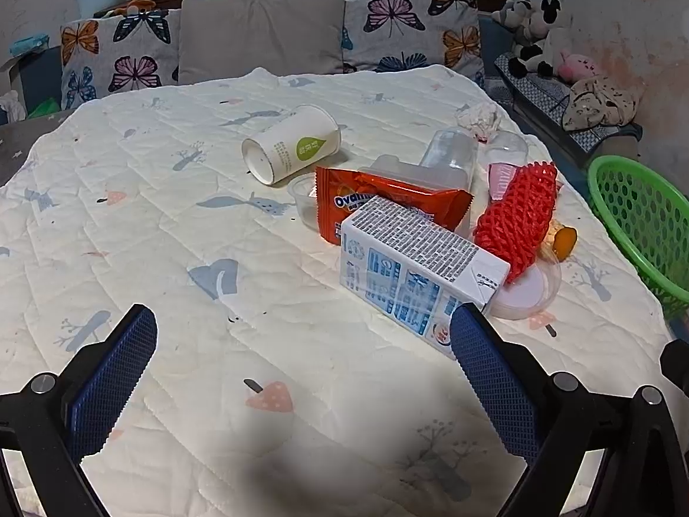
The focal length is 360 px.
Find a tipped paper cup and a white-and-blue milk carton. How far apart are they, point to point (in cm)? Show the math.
Tipped paper cup: pixel (292, 151), depth ≈ 35.3 cm
White-and-blue milk carton: pixel (413, 270), depth ≈ 20.3 cm
Offset in the image plane ≈ 11.7 cm
Depth offset = 35.3 - 20.3 = 15.0 cm
Distance = √(offset in the image plane² + depth offset²) = √(11.7² + 15.0²) = 19.0 cm
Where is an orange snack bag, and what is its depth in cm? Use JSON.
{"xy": [435, 201], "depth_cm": 22.7}
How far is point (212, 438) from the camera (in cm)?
18.1
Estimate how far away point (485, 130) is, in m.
0.425
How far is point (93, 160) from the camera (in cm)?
45.1
